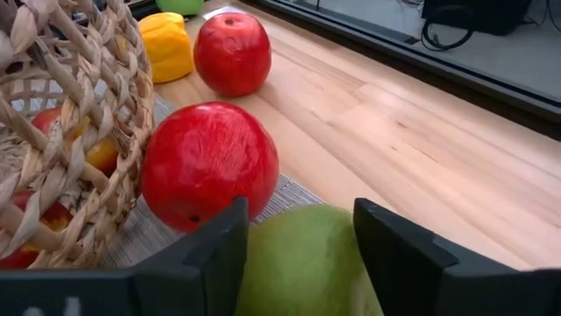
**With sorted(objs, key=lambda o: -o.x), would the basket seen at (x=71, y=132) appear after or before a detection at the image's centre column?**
after

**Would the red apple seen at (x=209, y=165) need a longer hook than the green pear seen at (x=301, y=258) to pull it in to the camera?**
yes

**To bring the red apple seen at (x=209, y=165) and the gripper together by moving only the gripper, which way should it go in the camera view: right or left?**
left

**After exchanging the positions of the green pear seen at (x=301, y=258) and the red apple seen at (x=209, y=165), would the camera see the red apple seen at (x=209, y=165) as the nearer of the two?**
yes

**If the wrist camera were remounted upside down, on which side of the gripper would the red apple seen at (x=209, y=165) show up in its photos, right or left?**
right

